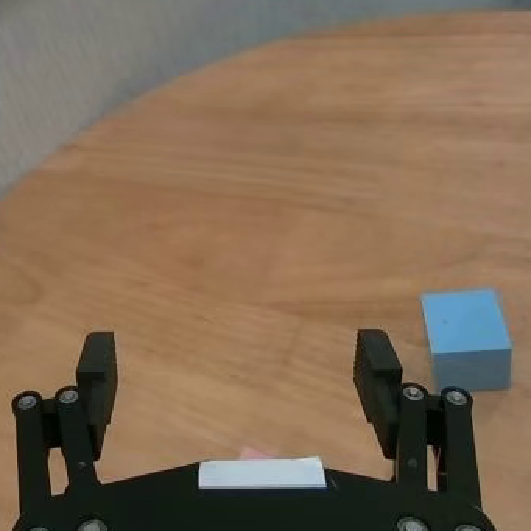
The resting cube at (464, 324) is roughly 2.9 cm across.
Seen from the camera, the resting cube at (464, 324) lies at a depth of 24.8 cm.
